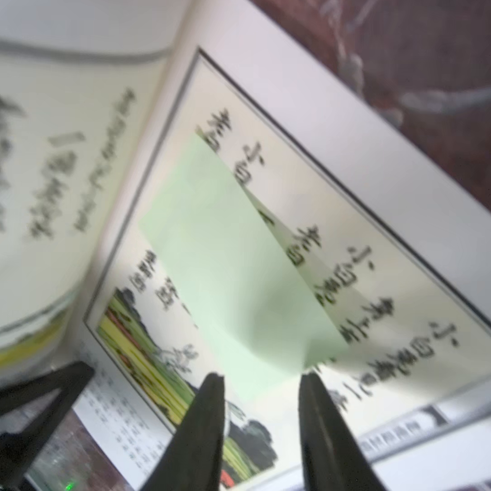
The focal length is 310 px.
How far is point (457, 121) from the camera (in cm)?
7.1
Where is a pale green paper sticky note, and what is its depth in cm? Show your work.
Pixel: (269, 331)
Endpoints: (164, 182), (295, 375)
Apparent size = sqrt((295 - 164)**2 + (375 - 182)**2) = 233 px
True size ~ 8.2 cm
Distance from the camera = focal length * true size / apparent size = 310 * 8.2 / 233 = 10.9 cm
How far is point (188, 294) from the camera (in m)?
0.126
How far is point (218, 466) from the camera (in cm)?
9.0
